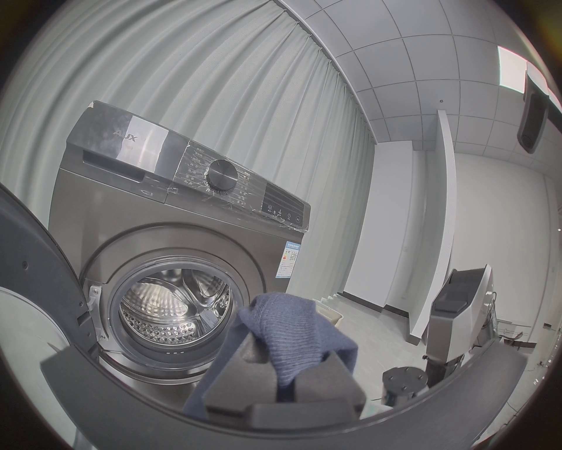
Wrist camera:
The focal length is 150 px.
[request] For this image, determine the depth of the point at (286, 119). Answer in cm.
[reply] about 102.1 centimetres
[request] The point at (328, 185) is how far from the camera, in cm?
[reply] about 148.4 centimetres
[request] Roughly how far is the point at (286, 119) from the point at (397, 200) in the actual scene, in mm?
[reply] about 2176 millimetres
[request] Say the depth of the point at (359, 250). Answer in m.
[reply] about 2.296 metres
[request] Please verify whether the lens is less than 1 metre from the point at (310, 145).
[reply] nope
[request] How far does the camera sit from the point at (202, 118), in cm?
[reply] about 65.5 centimetres
